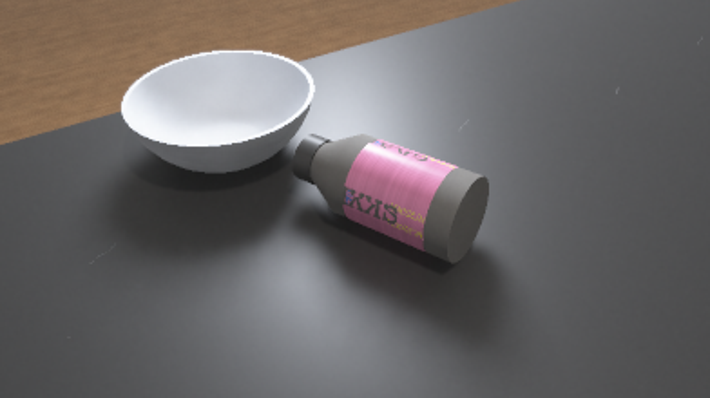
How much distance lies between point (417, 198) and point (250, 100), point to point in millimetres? 198
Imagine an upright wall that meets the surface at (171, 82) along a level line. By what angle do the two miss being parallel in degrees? 22
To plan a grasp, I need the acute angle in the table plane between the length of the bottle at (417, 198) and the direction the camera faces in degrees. 55
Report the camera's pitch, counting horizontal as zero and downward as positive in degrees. 39
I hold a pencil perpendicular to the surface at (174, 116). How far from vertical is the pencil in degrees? 46
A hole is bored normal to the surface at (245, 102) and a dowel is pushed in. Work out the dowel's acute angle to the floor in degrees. 47
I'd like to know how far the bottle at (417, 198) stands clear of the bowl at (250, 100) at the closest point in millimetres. 15
